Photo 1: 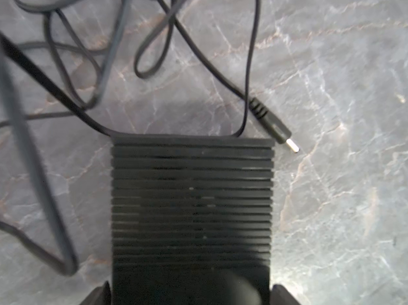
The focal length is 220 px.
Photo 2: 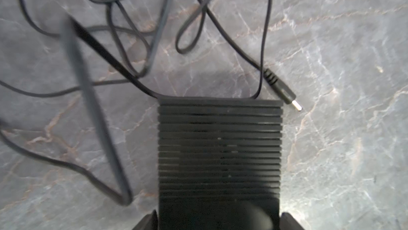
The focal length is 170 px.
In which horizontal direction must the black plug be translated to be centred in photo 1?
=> left
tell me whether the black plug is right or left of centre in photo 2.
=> right
